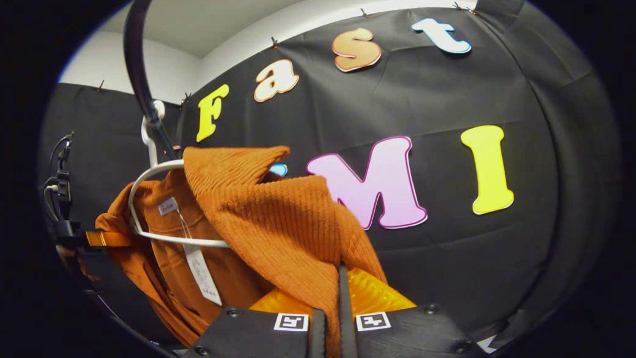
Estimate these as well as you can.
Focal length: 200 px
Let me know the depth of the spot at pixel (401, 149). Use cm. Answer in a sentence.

The depth is 50.1 cm.

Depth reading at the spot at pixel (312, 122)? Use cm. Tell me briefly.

About 63.8 cm from the camera.

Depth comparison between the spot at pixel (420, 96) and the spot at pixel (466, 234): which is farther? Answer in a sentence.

The spot at pixel (420, 96) is the more distant one.

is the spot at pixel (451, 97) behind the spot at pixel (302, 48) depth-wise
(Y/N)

N

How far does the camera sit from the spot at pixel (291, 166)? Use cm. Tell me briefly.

About 65.9 cm.

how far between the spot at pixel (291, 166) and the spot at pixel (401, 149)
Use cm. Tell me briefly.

About 35.9 cm.

